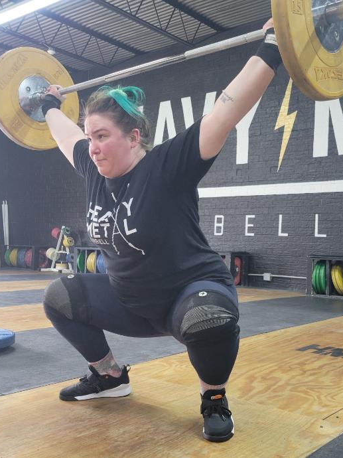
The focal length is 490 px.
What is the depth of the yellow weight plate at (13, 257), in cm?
847.7
